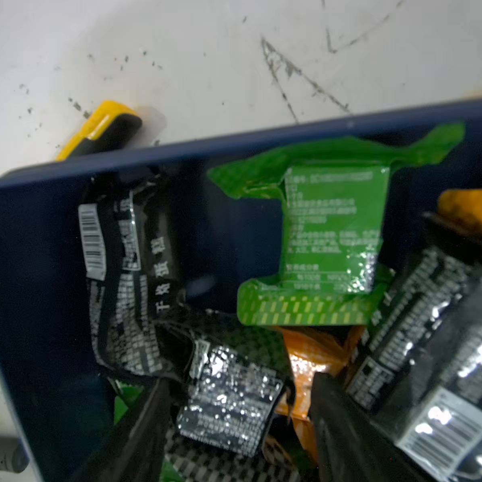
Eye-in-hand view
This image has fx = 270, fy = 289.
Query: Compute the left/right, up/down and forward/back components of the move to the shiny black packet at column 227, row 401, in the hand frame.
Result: 0.4 centimetres left, 0.1 centimetres down, 0.3 centimetres back.
